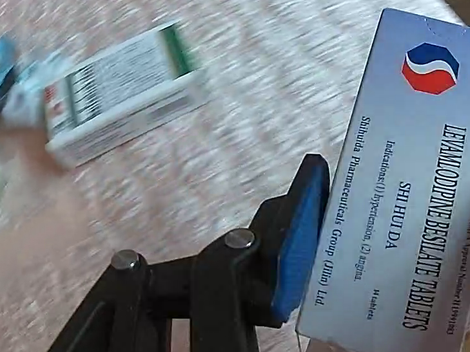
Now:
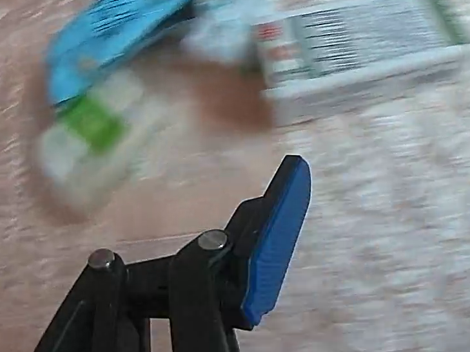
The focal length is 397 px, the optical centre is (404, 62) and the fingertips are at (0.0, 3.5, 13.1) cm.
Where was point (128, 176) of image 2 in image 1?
out of view
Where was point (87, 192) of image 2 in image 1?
out of view
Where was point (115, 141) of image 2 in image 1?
out of view
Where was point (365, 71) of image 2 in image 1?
[107, 115]
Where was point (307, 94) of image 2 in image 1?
[69, 143]
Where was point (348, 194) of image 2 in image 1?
[119, 218]
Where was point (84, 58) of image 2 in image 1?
out of view
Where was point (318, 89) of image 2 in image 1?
[75, 138]
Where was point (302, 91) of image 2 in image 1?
[65, 141]
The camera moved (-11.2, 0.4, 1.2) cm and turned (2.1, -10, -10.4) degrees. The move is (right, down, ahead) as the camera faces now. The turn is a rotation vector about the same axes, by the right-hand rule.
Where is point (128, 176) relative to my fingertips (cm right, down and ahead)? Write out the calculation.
Same point in image 1: out of view, so can't triangulate
Depth: about 16.1 cm
Right of the camera: about -14.1 cm
Down from the camera: about 5.8 cm
From the fingertips = (right, down, depth) - fingertips = (-14.1, 5.8, 16.1) - (0.0, 3.5, 13.1) = (-14.1, 2.3, 3.0) cm
Would the fingertips close on that exact spot? no
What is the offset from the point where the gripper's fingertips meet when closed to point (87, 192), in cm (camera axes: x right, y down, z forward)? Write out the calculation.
Same point in image 1: out of view, so can't triangulate
Depth: about 13.5 cm
Right of the camera: about -15.0 cm
Down from the camera: about 6.1 cm
From the fingertips = (right, down, depth) - fingertips = (-15.0, 6.1, 13.5) - (0.0, 3.5, 13.1) = (-15.0, 2.6, 0.4) cm
Would the fingertips close on that exact spot? no
